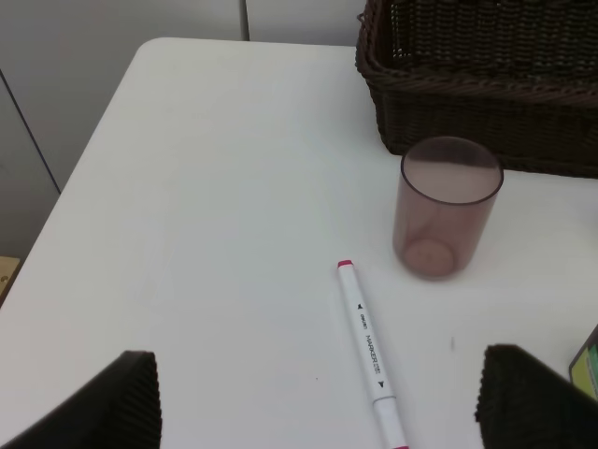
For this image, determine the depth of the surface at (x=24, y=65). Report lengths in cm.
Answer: 71.9
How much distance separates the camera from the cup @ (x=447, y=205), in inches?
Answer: 13.3
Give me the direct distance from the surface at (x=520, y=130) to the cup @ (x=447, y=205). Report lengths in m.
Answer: 0.139
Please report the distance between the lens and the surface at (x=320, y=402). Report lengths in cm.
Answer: 35.0
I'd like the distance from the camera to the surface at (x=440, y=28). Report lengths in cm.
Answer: 56.0
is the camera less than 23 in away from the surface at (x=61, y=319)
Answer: Yes
